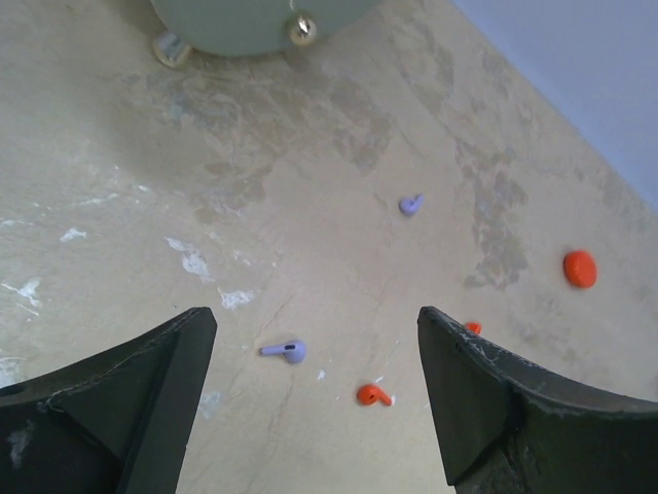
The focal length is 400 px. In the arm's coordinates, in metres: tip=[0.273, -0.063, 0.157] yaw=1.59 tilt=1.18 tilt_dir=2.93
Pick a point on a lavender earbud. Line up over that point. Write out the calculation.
Lavender earbud: pixel (293, 350)
Spot straight below the gripper: (213, 340)
Offset right in the picture ≈ 0.054 m
Offset up in the picture ≈ -0.006 m
Picture right, in the arm's axes = (cos(yaw), sin(yaw)) = (cos(1.59), sin(1.59)) = (-0.019, 1.000)
Picture up, in the arm's axes = (-sin(yaw), cos(yaw)) = (-1.000, -0.019)
Move = offset right × picture right + offset up × picture up = 0.054 × (-0.019, 1.000) + (-0.006) × (-1.000, -0.019) = (0.005, 0.054) m
Goal = tip + move = (0.273, -0.063) + (0.005, 0.054) = (0.278, -0.009) m
Length of the move = √(0.005² + 0.054²) = 0.054 m
Already lined up (within 0.02 m)? 0.054 ≥ 0.02, so no
